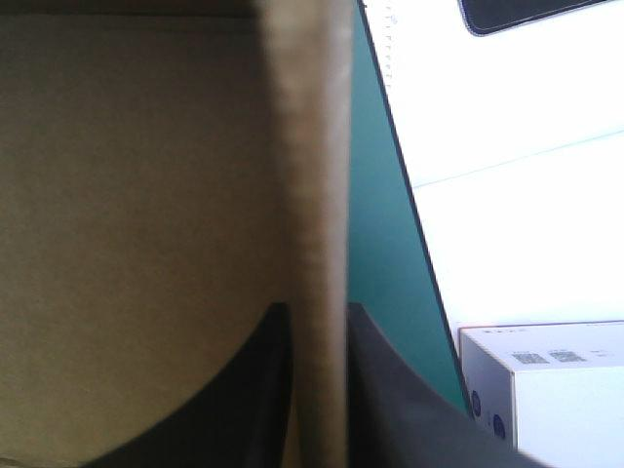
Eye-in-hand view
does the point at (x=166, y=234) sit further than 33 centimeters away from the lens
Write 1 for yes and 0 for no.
0
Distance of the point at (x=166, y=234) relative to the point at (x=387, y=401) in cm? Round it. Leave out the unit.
10
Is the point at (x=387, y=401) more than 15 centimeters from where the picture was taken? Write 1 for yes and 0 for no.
0
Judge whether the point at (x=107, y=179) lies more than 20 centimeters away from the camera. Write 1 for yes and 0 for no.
0
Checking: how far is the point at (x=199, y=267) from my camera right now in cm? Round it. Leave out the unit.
16
